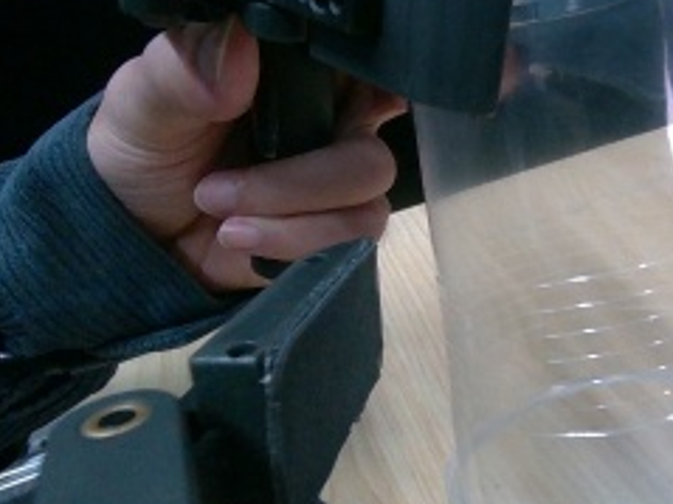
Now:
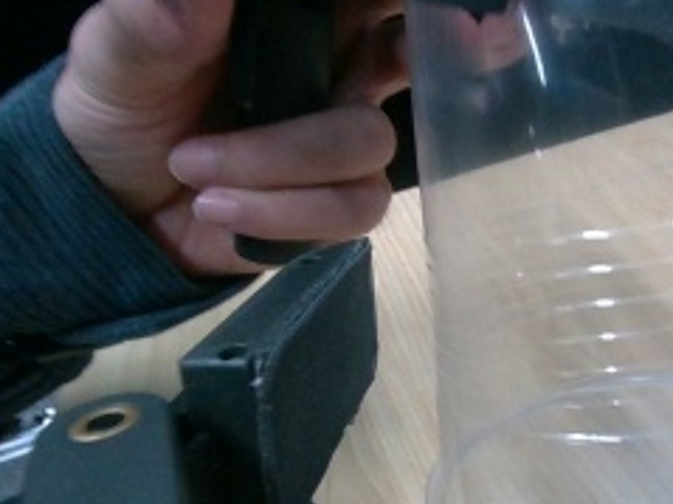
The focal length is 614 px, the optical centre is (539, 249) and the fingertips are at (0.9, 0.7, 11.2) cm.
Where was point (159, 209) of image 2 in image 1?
[181, 234]
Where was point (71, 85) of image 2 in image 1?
[106, 133]
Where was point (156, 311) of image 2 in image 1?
[182, 324]
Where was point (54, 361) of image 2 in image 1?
[84, 373]
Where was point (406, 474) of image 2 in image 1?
[406, 480]
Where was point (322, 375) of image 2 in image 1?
[329, 373]
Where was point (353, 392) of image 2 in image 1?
[359, 391]
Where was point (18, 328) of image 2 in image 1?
[59, 344]
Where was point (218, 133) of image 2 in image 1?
[237, 168]
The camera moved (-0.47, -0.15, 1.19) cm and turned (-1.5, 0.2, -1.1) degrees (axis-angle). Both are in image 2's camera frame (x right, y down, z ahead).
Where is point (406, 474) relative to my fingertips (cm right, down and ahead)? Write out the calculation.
In image 1: (406, 480)
Lens distortion: small, but the shift is too small to rely on once the turn is undone
Estimated depth: about 25.7 cm
Right of the camera = (x - centre x) * depth / focal length = (406 - 539) * 25.7 / 614 = -5.6 cm
Down from the camera = (y - centre y) * depth / focal length = (474 - 249) * 25.7 / 614 = 9.4 cm
Offset = (right, down, depth) - fingertips = (-5.6, 9.4, 25.7) - (0.9, 0.7, 11.2) = (-6.5, 8.7, 14.5) cm
Is that point where the fingertips would close? no
